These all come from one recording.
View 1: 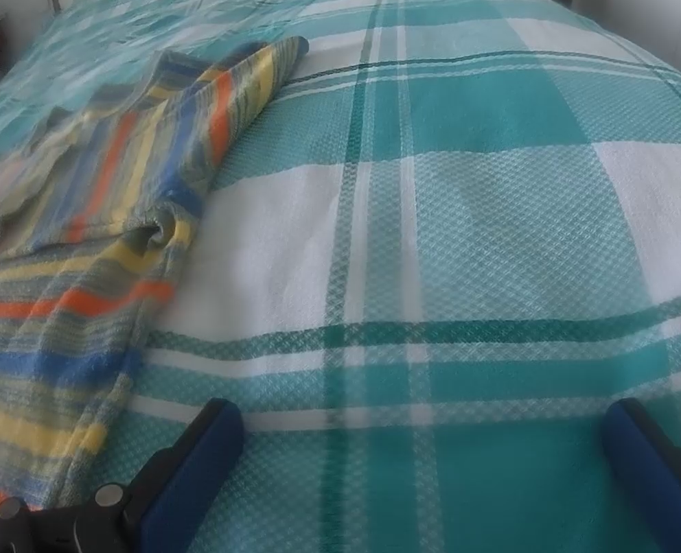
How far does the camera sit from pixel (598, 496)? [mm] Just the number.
75
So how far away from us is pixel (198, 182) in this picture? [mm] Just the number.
174
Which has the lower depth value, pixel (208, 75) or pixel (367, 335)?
pixel (367, 335)
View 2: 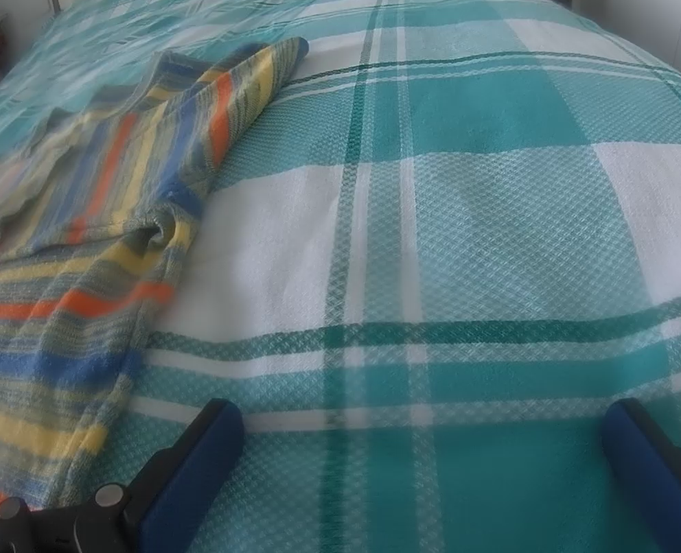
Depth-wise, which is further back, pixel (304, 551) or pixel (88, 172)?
pixel (88, 172)
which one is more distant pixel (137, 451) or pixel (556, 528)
pixel (137, 451)
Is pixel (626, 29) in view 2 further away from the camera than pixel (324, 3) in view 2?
yep
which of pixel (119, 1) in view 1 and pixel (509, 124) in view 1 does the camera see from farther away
pixel (119, 1) in view 1
